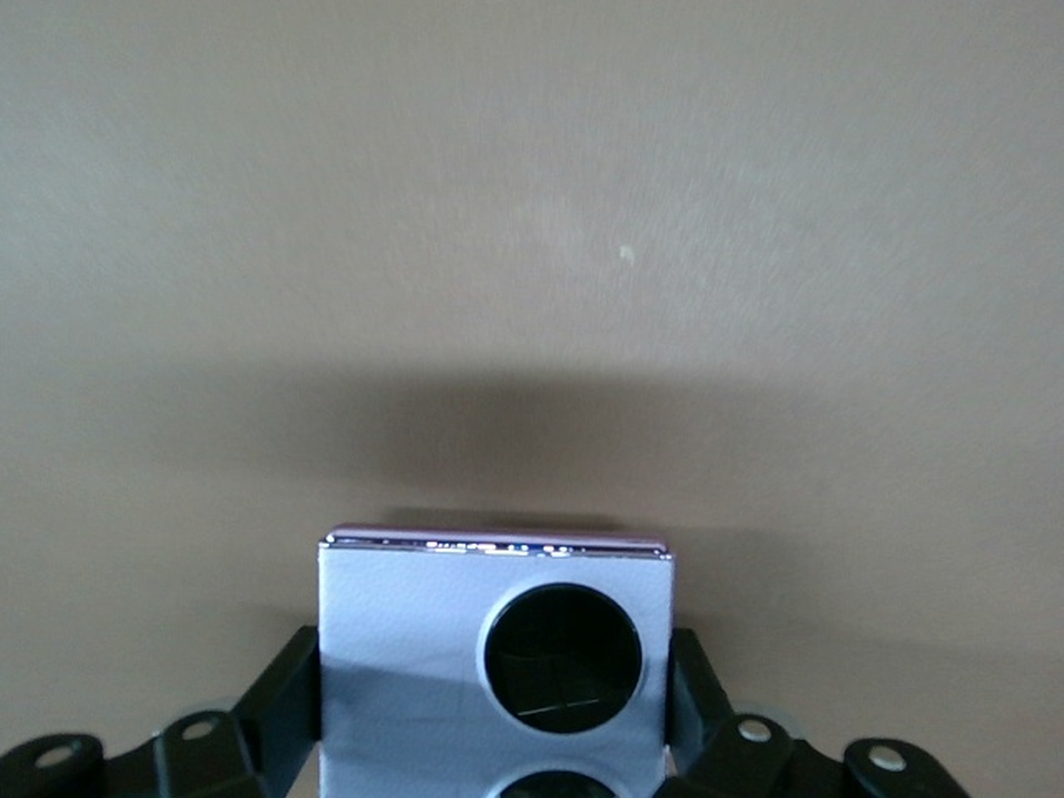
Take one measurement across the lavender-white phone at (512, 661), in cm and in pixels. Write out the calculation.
Real span ≈ 7.0 cm
Endpoints: (321, 661), (667, 661)
Span in the image = 667 − 321 = 346 px
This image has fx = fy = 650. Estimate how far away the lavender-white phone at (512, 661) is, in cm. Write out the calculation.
Distance = focal length × real span / span in the image = 650 × 7.0 / 346 = 13.2 cm
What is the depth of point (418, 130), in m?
0.16
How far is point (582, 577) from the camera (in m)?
0.13
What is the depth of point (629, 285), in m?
0.16
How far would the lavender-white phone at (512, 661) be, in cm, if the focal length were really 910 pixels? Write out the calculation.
Distance = focal length × real span / span in the image = 910 × 7.0 / 346 = 18.4 cm
